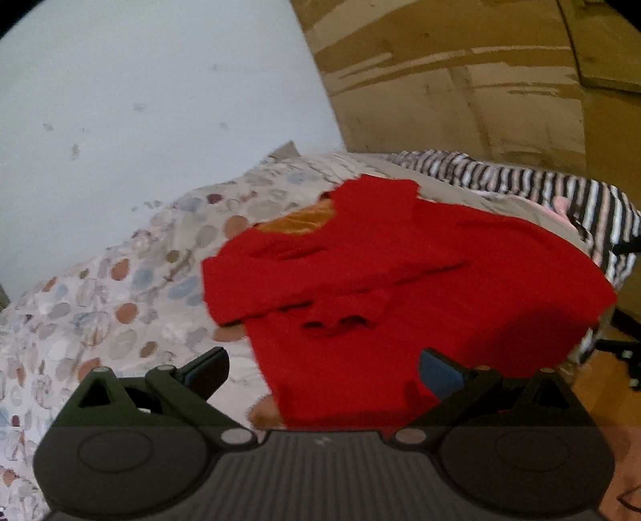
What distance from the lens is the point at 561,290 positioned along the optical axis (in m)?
0.235

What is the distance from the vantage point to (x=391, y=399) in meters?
0.233

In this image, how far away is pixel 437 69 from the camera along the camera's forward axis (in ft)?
2.598

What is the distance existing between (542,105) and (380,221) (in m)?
0.641

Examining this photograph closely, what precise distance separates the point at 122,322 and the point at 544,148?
114.7cm

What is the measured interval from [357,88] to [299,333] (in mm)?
1359

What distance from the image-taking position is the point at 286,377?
28.6cm

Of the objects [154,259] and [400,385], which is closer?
[400,385]

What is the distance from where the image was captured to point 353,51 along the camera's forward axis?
1.076 m

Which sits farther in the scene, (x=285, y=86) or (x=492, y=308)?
(x=285, y=86)

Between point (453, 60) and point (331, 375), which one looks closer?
point (331, 375)

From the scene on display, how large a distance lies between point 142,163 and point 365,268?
1421 mm

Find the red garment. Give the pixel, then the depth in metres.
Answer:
(385, 289), 0.334 metres

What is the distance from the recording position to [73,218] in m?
1.137

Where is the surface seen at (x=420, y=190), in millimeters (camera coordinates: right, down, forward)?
(199, -179, 569)

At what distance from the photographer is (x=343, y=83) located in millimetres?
1299

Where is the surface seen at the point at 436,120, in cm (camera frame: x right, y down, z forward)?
(42.8, -59.7, 95.2)

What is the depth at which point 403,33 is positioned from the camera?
2.599ft
